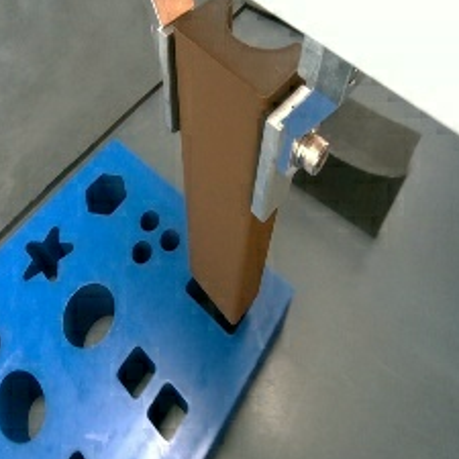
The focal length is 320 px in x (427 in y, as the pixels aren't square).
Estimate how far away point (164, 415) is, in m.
0.265
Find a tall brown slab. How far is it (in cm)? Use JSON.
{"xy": [229, 88], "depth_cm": 12.2}
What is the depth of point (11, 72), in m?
0.367
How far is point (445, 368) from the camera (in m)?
0.276
